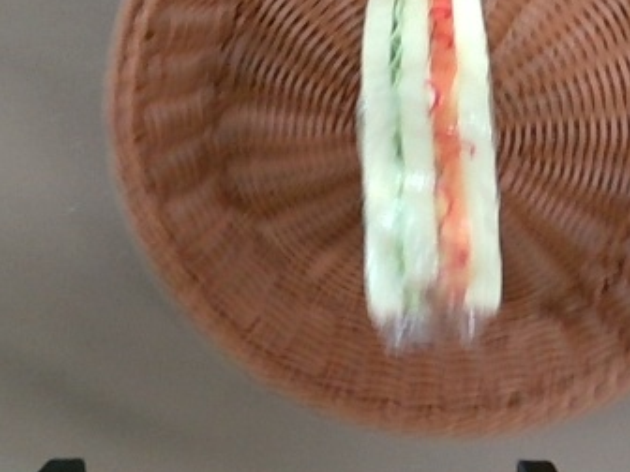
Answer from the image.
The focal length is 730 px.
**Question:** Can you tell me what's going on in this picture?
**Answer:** A layered item that looks like a sandwich, with green and orange-red fillings, is over a round brown woven basket on a plain greyish surface.

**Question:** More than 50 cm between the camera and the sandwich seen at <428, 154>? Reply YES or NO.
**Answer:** NO.

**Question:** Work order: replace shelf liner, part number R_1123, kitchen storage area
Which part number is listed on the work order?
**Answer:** R_1123

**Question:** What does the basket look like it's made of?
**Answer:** It seems to be made of woven wicker or a wicker-like material.

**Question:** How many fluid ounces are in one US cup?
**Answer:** 8 fluid ounces

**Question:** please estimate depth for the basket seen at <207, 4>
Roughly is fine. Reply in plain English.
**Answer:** 33 cm or so.

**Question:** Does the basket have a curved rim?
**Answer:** Yes, it does.

